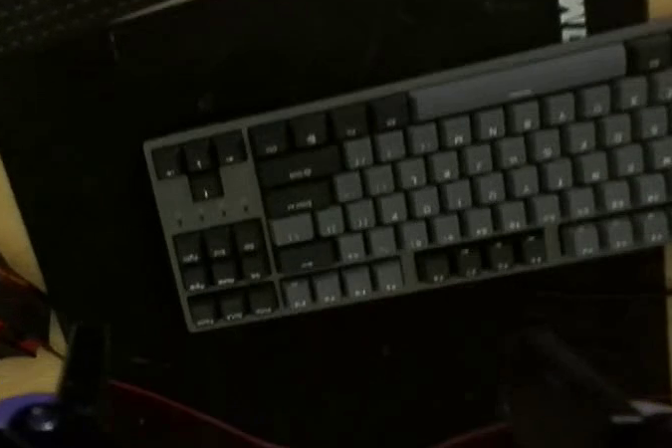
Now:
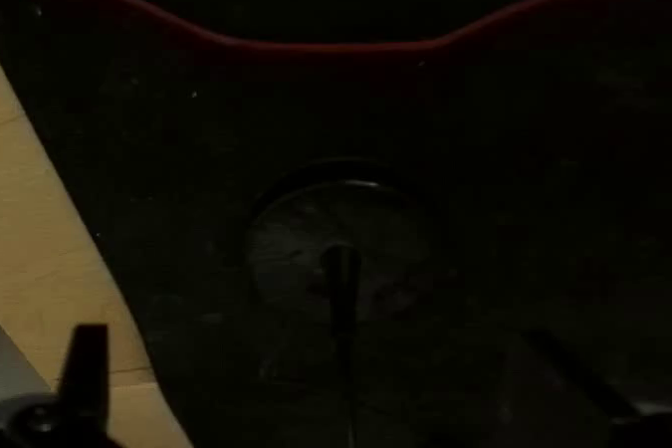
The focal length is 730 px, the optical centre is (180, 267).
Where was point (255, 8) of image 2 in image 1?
[296, 428]
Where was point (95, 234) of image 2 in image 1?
out of view
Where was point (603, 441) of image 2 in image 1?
on the gripper
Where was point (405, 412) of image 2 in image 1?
out of view
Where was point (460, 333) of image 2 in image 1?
out of view
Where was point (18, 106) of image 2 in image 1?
out of view
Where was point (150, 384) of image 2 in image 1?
out of view
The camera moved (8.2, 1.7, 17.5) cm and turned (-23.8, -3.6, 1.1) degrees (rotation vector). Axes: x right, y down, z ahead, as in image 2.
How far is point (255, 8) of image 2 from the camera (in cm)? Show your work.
In image 1: (296, 428)
Lens distortion: small
Without the rotation = (296, 428) rotated by (23.8, 3.6, -1.1) degrees = (344, 118)
Shift in y = 118 − 8 = 110 px
Pixels from centre = 118 − 267 = -149 px
Depth = (focal length × move down − pixels from centre × move ahead) ÷ shift = (730 × 1.7 − (-149) × 17.5) ÷ 110 = (1241 − (-2607.5)) ÷ 110 = 3848.5 ÷ 110 = 35.0 cm
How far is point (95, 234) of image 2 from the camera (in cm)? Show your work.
In image 1: out of view, so can't triangulate
Estimated depth ≈ 48.5 cm
